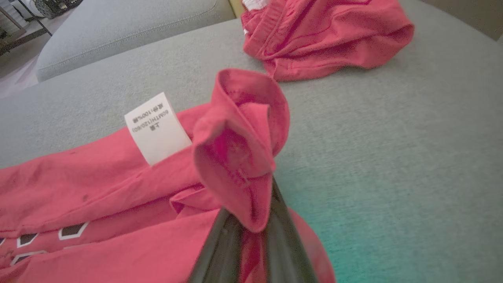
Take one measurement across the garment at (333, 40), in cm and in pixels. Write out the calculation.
Physical size: about 14.3 cm
Endpoints: (245, 40), (410, 40)
Size in pixels = 410 - 245 = 165 px
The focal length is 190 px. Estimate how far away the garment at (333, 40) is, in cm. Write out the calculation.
Depth = focal length * physical size / size in pixels = 190 * 14.3 / 165 = 16.5 cm
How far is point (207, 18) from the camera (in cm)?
46.6
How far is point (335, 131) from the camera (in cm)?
15.3
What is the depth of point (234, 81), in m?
0.09
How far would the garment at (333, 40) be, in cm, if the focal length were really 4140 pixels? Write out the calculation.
Depth = focal length * physical size / size in pixels = 4140 * 14.3 / 165 = 358.8 cm
